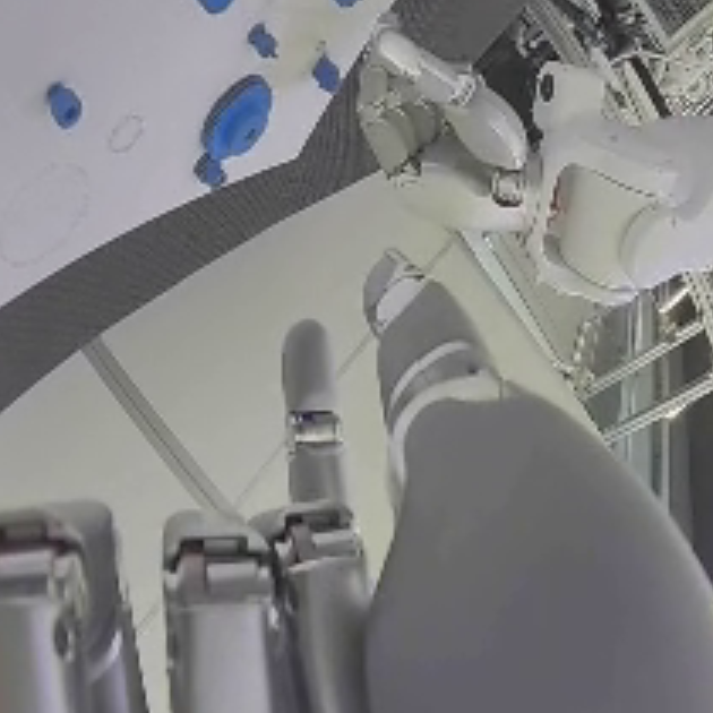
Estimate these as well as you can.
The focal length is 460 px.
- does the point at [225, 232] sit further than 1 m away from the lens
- nope
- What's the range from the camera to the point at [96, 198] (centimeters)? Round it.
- Approximately 28 cm.
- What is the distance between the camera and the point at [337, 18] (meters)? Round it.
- I'd say 0.34 m.
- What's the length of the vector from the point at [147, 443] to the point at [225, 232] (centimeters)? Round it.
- Roughly 96 cm.
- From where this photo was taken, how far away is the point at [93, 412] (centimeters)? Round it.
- That's 127 cm.
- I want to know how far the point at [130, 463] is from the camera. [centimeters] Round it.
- I'd say 127 cm.
